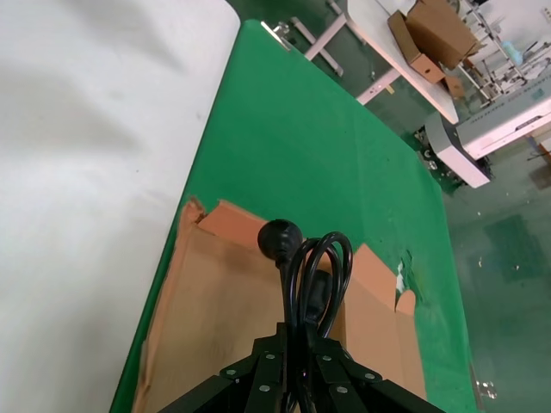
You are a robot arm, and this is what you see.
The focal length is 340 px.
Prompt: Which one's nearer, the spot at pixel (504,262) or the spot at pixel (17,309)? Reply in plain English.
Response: Checking the spot at pixel (504,262) against the spot at pixel (17,309), the one with less depth is the spot at pixel (17,309).

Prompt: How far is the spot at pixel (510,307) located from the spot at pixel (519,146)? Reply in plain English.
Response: The vector from the spot at pixel (510,307) to the spot at pixel (519,146) has a length of 3.58 m.

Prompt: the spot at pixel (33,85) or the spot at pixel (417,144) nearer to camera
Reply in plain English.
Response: When the spot at pixel (33,85) and the spot at pixel (417,144) are compared by distance to the camera, the closer is the spot at pixel (33,85).

